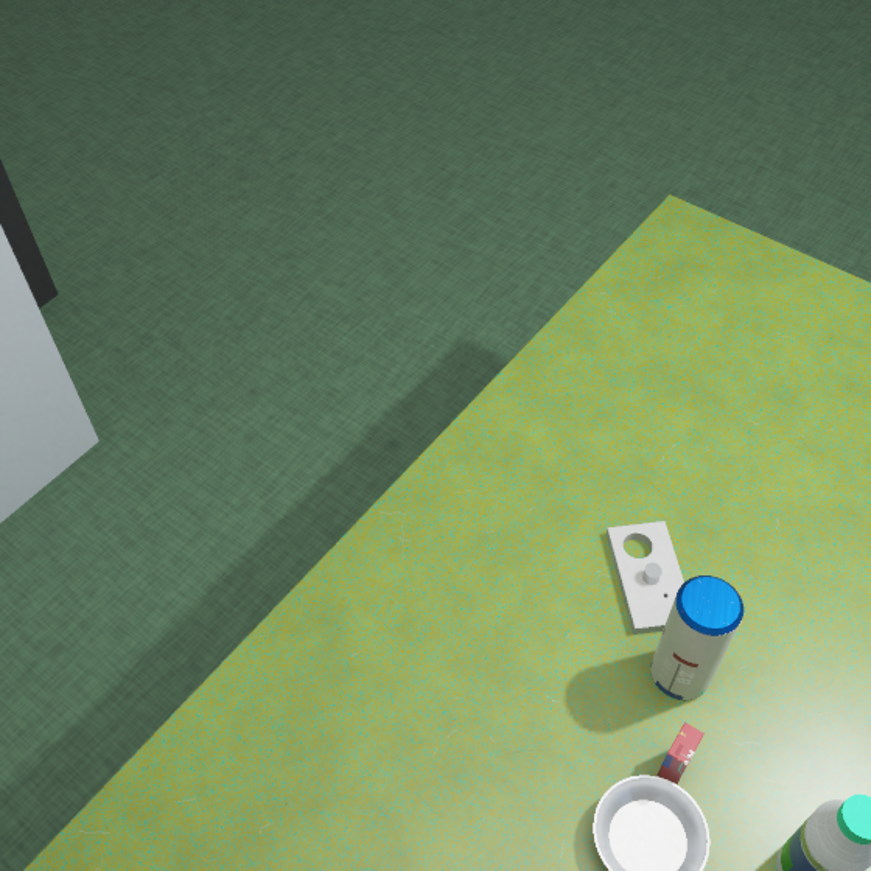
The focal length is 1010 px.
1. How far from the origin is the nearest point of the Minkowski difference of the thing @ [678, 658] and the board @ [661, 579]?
0.6 in
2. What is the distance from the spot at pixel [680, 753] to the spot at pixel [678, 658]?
3.0 in
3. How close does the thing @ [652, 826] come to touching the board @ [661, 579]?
5.4 in
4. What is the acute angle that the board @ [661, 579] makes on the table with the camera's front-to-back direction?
7°
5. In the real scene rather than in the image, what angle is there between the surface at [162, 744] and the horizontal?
0°
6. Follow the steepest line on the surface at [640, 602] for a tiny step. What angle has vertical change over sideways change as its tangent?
0°
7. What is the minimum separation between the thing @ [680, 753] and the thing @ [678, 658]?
1.7 in
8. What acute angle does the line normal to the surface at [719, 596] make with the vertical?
0°
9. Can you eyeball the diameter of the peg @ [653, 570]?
0.6 in
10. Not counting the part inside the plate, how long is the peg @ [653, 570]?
0.6 in
